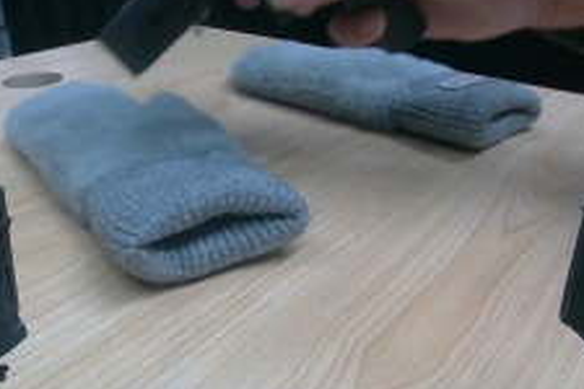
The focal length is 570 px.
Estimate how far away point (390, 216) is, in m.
0.267
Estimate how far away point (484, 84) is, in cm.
34.3
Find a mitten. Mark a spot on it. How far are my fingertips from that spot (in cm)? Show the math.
Where the fingertips would meet: at (284, 229), depth ≈ 11.4 cm
Mitten: at (375, 89), depth ≈ 36.6 cm
Forward = object depth - fingertip depth = 36.6 - 11.4 = 25.2 cm
Right of the fingertips ≈ 8.0 cm
Down from the fingertips ≈ -7.4 cm
Straight-line distance = √(forward² + right² + down²) = √(25.2² + 8.0² + (-7.4)²) = 27.5 cm
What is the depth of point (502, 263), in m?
0.233
